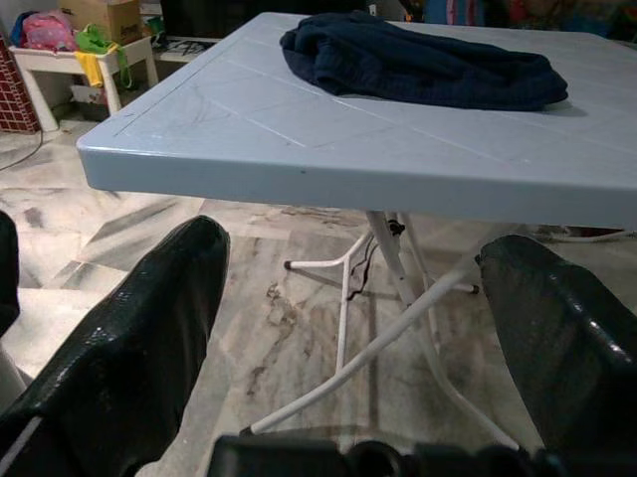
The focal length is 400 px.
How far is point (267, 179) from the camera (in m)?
0.35
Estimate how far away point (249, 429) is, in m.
0.86
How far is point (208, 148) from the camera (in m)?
0.36
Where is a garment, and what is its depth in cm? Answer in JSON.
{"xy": [348, 54], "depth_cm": 47.9}
